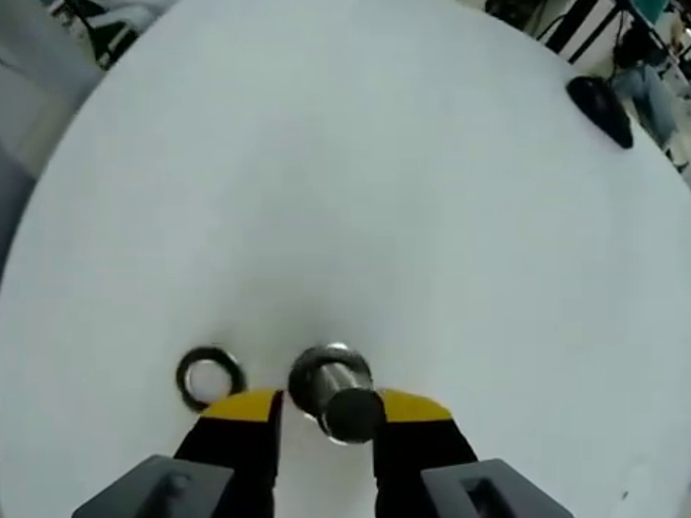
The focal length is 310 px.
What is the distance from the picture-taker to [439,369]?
14.3 cm

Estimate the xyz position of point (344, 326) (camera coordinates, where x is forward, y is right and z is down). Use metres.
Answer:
(0.142, 0.000, 0.032)

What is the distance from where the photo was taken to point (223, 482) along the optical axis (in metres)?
0.049

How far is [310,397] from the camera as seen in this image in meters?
0.120

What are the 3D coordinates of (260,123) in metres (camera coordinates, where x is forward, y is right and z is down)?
(0.162, -0.048, -0.079)

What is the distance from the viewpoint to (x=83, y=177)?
0.460 ft

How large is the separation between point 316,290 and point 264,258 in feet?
0.097

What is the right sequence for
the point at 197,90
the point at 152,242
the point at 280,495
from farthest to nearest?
the point at 197,90
the point at 152,242
the point at 280,495

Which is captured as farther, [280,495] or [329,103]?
[329,103]

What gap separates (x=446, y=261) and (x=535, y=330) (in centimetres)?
7.3

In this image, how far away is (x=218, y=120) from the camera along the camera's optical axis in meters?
0.160

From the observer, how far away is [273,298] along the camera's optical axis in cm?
14.0

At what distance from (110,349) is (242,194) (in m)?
0.111

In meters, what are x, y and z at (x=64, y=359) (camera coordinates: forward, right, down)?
(0.114, -0.159, 0.059)

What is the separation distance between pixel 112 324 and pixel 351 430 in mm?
134

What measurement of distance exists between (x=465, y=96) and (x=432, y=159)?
74 mm

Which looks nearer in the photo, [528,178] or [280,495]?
[280,495]

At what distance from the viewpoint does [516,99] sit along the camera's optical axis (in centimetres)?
20.1

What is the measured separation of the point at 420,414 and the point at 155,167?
0.179 m

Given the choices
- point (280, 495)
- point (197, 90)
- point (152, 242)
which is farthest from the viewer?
point (197, 90)

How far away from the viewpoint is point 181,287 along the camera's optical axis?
135 millimetres

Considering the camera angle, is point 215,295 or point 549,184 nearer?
point 215,295

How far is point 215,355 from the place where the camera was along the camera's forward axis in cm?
12.9
